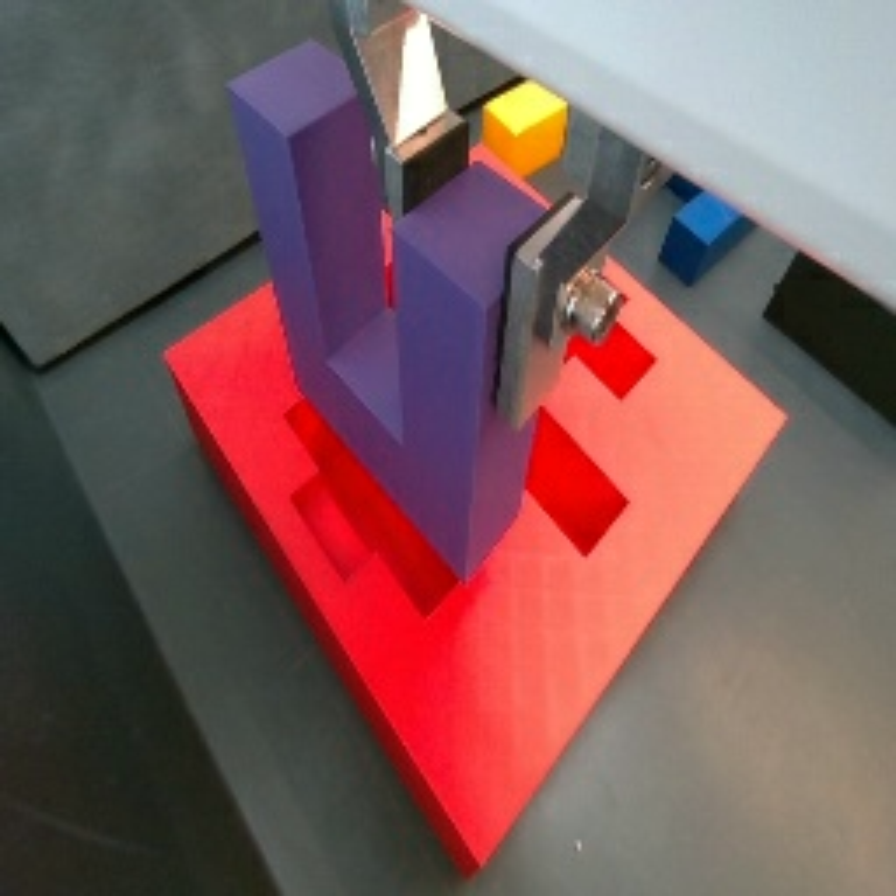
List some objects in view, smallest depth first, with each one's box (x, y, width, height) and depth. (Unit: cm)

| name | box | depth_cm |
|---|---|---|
| red board with slots | [168, 266, 616, 606] | 21.3 |
| black block | [766, 256, 130, 168] | 35.9 |
| blue block | [658, 192, 94, 95] | 38.7 |
| yellow cube | [483, 80, 84, 95] | 41.8 |
| blue block | [665, 175, 39, 28] | 45.1 |

